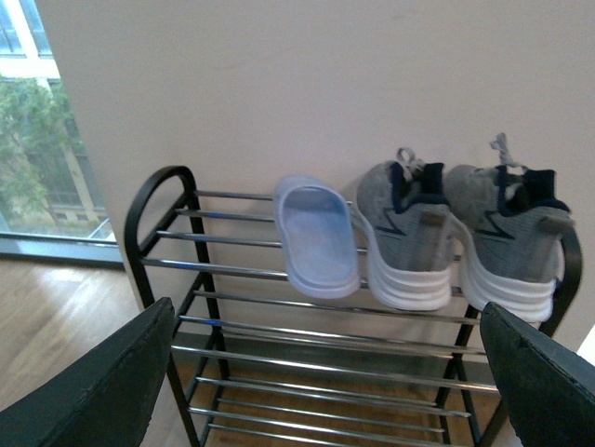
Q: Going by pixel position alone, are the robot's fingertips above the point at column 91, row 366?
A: Yes.
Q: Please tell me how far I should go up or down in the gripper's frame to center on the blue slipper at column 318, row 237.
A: 16.0 centimetres down.
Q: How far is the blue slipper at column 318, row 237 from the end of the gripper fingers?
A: 33.9 centimetres.
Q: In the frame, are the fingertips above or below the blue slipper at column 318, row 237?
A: Below.
